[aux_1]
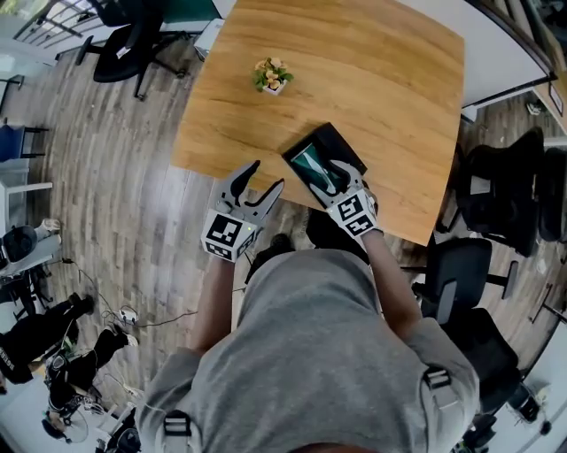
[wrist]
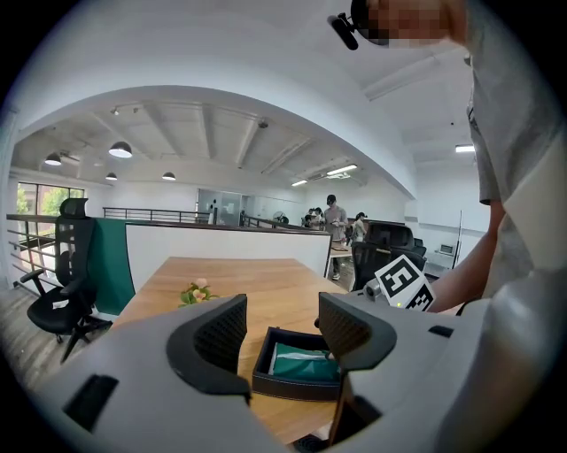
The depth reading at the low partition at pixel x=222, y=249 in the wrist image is 0.96 m.
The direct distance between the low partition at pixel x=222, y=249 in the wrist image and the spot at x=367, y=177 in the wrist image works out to 5.21 m.
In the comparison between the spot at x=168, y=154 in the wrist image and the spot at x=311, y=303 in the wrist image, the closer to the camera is the spot at x=311, y=303 in the wrist image.
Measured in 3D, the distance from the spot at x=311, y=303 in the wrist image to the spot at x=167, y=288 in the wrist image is 0.65 m.
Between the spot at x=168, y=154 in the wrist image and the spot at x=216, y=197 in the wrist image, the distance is 2.82 m.
